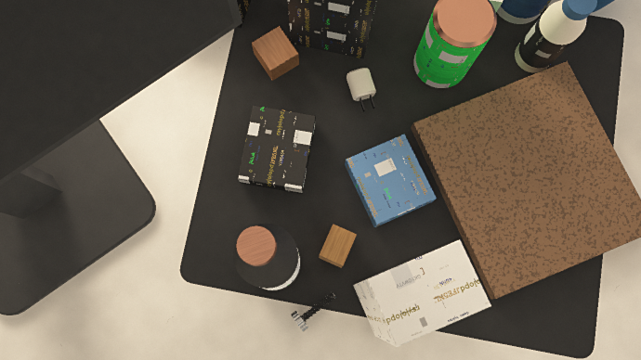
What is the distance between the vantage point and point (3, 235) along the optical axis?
2.158ft

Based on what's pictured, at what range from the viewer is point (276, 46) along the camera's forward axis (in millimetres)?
687

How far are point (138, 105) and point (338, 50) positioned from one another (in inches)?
10.07

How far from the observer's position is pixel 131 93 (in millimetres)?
561

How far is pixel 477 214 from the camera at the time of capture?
65.9 cm

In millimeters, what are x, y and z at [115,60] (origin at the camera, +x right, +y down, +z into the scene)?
(-178, -104, 496)

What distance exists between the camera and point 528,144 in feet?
2.222

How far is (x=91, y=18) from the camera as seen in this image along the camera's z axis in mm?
429

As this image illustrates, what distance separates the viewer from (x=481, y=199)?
663 mm

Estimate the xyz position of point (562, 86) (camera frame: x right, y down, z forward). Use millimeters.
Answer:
(287, -111, 693)

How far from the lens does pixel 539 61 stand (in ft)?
2.257

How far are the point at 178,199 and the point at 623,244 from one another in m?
0.514

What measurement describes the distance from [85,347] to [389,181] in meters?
0.397

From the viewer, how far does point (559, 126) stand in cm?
68.2

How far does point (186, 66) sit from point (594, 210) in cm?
51.4

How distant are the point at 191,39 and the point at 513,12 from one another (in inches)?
15.71

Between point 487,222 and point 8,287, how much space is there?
0.554 metres

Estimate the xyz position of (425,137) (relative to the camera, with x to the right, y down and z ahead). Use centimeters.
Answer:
(12.2, -4.9, 67.7)
